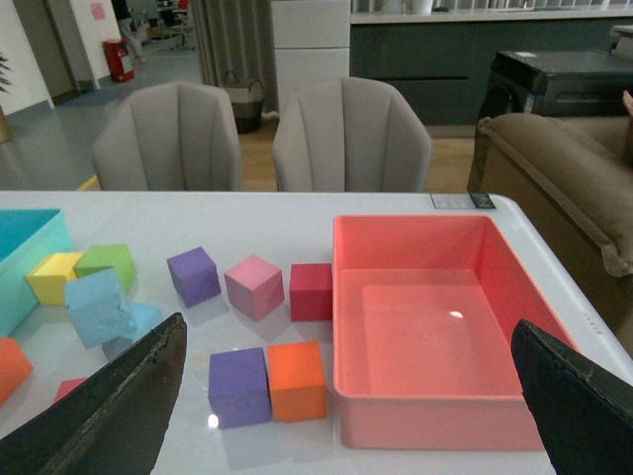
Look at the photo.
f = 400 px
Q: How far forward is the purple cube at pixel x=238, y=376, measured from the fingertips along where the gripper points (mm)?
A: 221 millimeters forward.
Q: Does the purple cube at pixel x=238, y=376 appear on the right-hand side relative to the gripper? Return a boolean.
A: False
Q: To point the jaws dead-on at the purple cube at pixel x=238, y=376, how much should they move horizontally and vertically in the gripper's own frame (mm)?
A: 94 millimeters left; 271 millimeters down.
